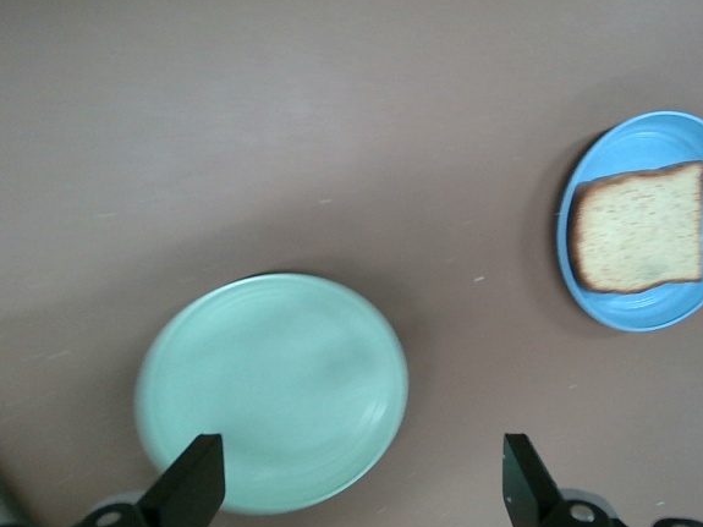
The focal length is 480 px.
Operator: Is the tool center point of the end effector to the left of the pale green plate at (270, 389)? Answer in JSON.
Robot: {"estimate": false}
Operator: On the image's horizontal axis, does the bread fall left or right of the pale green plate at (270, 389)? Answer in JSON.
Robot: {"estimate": "right"}
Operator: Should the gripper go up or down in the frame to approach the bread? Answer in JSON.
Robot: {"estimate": "up"}
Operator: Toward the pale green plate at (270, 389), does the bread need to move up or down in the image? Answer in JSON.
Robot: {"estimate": "down"}
